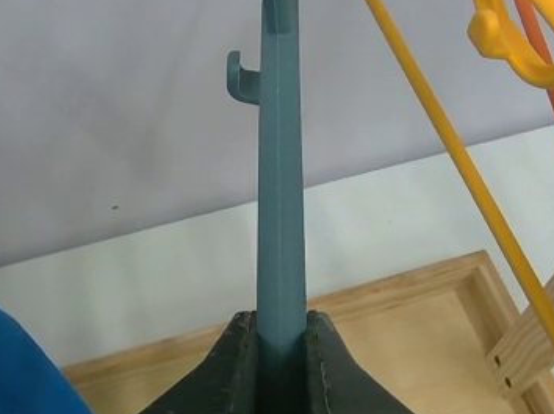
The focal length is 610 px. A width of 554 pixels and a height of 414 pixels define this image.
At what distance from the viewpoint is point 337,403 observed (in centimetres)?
8.8

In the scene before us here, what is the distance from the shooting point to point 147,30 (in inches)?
20.15

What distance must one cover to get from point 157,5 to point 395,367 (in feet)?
1.323

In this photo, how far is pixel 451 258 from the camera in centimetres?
62.6

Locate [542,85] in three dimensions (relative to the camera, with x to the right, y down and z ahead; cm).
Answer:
(7.7, -3.5, 17.9)

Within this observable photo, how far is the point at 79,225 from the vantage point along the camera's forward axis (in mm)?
687

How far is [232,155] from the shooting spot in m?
0.669

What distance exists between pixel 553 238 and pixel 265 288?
0.653 m

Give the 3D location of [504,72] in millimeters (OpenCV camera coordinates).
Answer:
(256, -151, 695)

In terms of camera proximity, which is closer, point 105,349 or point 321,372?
point 321,372

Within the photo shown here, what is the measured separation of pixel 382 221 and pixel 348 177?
0.256 feet

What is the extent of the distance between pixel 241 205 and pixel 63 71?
27.7 centimetres

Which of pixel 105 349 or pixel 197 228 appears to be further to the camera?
pixel 197 228

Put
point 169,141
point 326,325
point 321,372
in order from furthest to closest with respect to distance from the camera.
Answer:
point 169,141 → point 326,325 → point 321,372

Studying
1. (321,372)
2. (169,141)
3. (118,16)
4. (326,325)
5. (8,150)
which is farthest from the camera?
(169,141)

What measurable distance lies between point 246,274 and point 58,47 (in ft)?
1.001

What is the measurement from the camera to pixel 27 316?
0.655m

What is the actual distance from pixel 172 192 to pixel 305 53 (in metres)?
0.219

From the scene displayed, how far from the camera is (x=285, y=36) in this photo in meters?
0.154

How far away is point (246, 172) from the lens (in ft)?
2.291

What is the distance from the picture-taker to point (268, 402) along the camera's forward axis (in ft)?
0.375

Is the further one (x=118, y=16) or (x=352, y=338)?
(x=352, y=338)

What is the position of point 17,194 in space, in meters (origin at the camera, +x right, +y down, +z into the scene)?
(-0.262, -0.012, 0.619)
